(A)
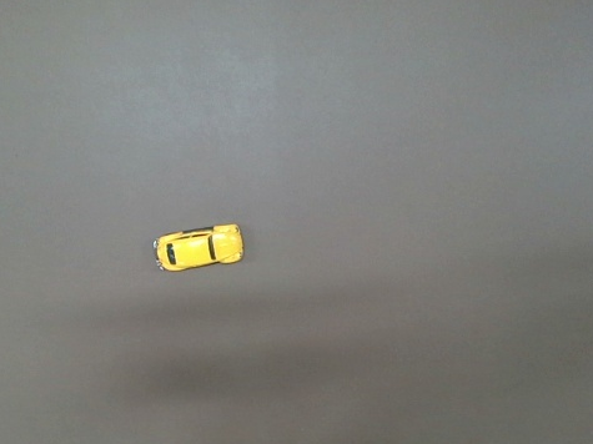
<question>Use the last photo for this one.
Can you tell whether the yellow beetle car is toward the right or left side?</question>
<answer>left</answer>
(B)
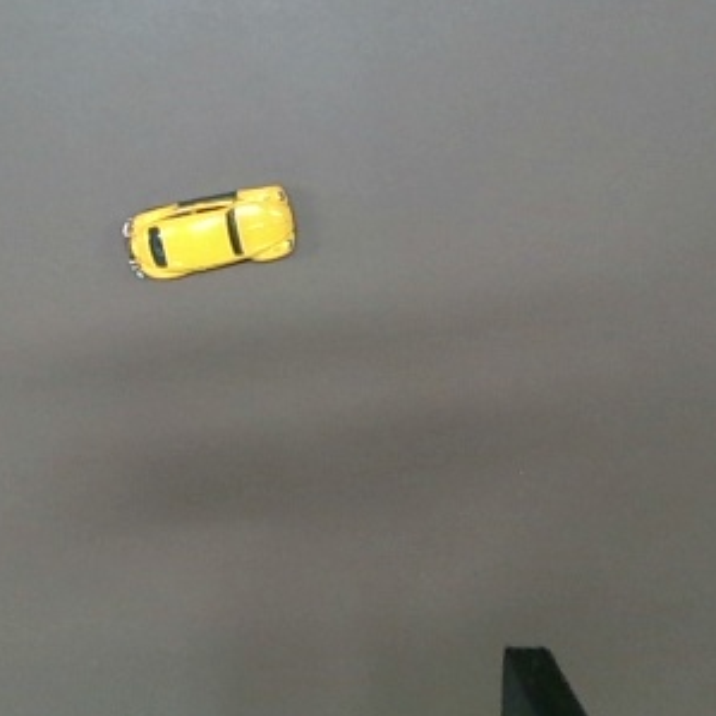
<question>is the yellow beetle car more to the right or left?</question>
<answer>left</answer>
